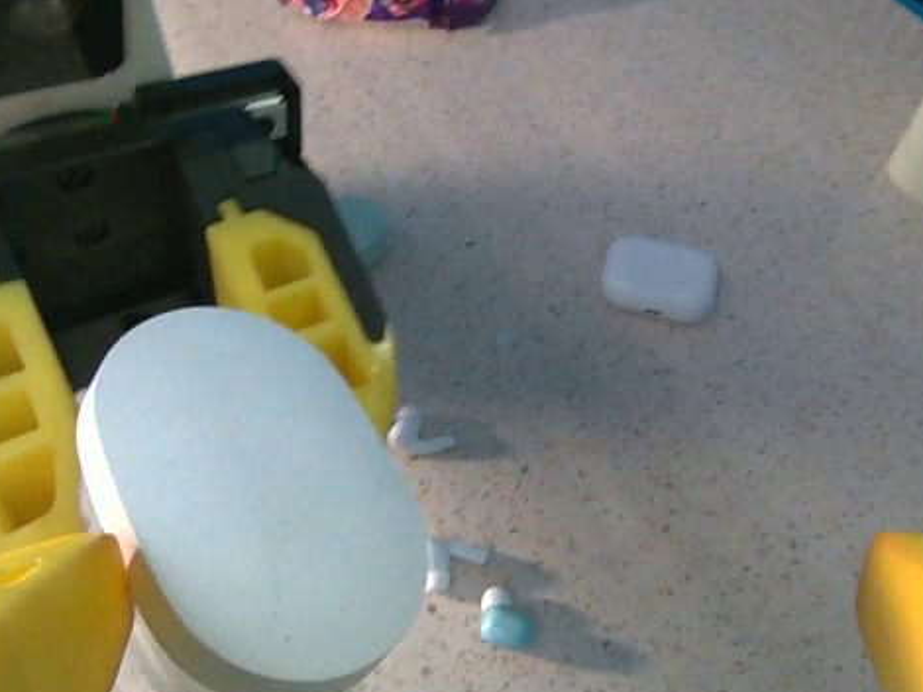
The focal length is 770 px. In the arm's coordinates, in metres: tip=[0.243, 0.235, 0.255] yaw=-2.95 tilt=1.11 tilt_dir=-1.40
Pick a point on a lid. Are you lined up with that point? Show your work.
Lid: pixel (246, 498)
Spot straight below the gripper: below the picture
Error right in the picture ≈ -0.032 m
Error up in the picture ≈ 0.010 m
Picture right, in the arm's axes = (cos(yaw), sin(yaw)) = (cos(-2.95), sin(-2.95)) = (-0.982, -0.190)
Picture up, in the arm's axes = (-sin(yaw), cos(yaw)) = (0.190, -0.982)
Move = error right × picture right + error up × picture up = -0.032 × (-0.982, -0.190) + 0.010 × (0.190, -0.982) = (0.033, -0.004) m
New position = tip + move = (0.243, 0.235) + (0.033, -0.004) = (0.276, 0.231) m
Distance to move = √(0.033² + (-0.004)²) = 0.033 m
Lined up (within 0.02 m)? 0.033 ≥ 0.02, so no
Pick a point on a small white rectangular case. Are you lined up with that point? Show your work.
Small white rectangular case: pixel (658, 278)
Spot straight below the gripper: below the picture
Error right in the picture ≈ 0.099 m
Error up in the picture ≈ 0.220 m
Picture right, in the arm's axes = (cos(yaw), sin(yaw)) = (cos(-2.95), sin(-2.95)) = (-0.982, -0.190)
Picture up, in the arm's axes = (-sin(yaw), cos(yaw)) = (0.190, -0.982)
Move = error right × picture right + error up × picture up = 0.099 × (-0.982, -0.190) + 0.220 × (0.190, -0.982) = (-0.055, -0.235) m
New position = tip + move = (0.243, 0.235) + (-0.055, -0.235) = (0.188, 0.000) m
Distance to move = √((-0.055)² + (-0.235)²) = 0.241 m
Lined up (within 0.02 m)? 0.241 ≥ 0.02, so no
